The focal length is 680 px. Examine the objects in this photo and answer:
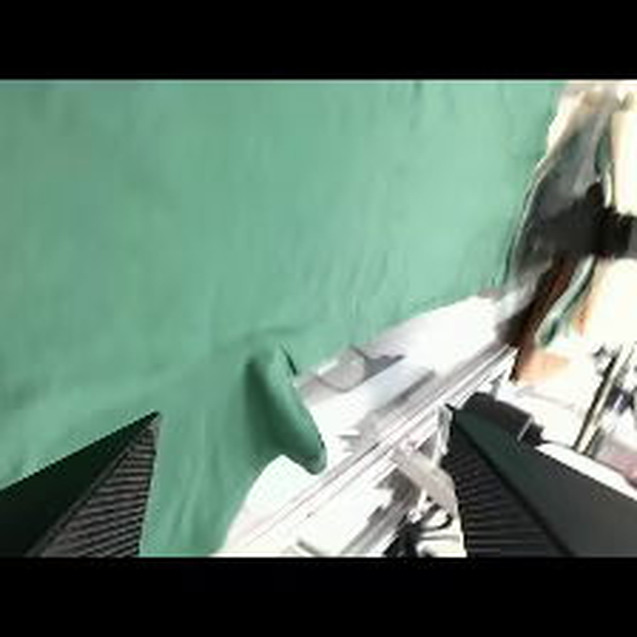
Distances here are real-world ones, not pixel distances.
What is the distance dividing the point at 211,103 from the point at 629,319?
844mm

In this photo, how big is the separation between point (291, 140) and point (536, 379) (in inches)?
30.71

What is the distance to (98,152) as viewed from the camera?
0.253 metres

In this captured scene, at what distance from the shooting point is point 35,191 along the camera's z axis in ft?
0.778

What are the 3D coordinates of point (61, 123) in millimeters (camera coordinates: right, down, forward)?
(-81, -71, 235)

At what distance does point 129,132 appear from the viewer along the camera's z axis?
0.261 m

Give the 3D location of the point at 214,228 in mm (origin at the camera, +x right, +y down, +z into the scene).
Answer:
(-39, -48, 328)

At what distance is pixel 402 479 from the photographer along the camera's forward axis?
719mm

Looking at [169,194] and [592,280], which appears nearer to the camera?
[169,194]

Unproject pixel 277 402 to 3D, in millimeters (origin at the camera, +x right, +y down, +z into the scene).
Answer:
(-12, 44, 414)

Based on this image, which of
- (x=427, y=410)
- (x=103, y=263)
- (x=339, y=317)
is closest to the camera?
(x=103, y=263)

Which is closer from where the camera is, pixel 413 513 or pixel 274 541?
pixel 274 541

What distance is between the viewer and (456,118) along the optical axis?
1.671ft

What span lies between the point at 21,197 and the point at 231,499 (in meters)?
0.249

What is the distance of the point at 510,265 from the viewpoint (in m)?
0.826

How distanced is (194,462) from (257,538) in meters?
0.132

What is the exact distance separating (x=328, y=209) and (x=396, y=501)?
44.3 cm

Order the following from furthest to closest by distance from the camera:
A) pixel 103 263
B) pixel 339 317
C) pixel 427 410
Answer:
pixel 427 410, pixel 339 317, pixel 103 263

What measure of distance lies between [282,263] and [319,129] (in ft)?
0.251

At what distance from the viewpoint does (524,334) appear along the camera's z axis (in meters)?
0.968

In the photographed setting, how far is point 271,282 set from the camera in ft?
1.277

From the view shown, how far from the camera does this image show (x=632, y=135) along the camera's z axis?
0.851m

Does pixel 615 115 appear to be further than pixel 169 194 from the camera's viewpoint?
Yes
